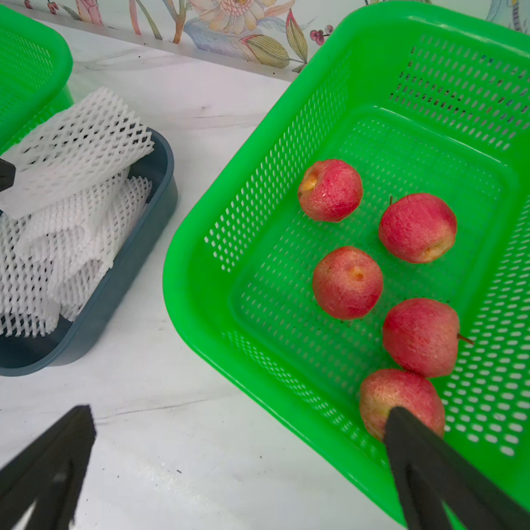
Input: How broad is the bare red apple seen at x=348, y=275? Roughly is fine.
Output: around 6 cm
